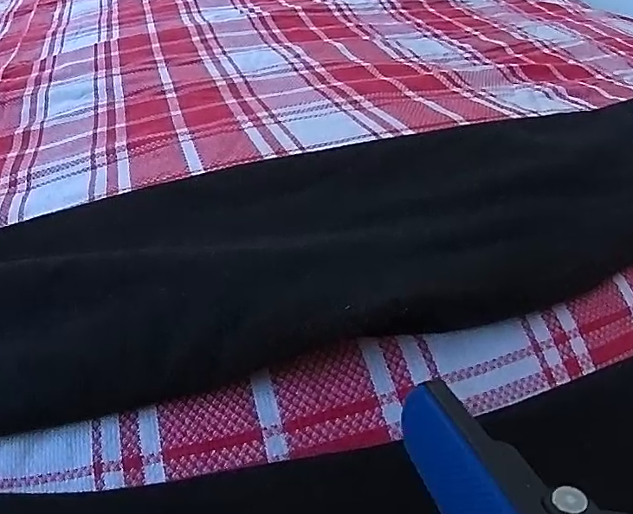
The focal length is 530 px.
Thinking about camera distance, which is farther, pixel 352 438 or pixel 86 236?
pixel 86 236

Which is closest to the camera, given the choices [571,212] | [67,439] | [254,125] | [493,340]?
[67,439]

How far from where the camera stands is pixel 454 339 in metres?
0.19

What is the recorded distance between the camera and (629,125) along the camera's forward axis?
30.4cm

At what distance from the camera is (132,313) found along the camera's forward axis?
0.18 meters

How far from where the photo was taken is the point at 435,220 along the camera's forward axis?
226 mm

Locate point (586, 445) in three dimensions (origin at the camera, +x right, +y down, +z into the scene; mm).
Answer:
(98, 64, 161)

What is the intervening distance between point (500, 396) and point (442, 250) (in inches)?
2.45

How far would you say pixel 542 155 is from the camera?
26.4cm

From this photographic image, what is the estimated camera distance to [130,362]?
17.2cm

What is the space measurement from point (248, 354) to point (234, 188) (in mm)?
101

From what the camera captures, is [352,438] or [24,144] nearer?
[352,438]

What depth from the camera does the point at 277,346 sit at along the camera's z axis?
0.590 ft

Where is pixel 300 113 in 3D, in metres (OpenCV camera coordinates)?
(-0.008, -0.092, 0.339)

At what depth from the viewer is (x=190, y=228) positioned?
0.23 meters

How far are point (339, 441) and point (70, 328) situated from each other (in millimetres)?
103

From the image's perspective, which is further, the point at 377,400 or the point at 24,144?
the point at 24,144

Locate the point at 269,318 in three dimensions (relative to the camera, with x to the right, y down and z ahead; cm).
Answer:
(-1.6, 2.1, 18.2)

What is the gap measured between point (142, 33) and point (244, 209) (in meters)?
0.37

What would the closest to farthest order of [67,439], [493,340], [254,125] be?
[67,439], [493,340], [254,125]

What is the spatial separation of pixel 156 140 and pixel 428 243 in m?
0.19

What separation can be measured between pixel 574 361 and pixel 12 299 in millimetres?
222

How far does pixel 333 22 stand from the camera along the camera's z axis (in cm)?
52.7
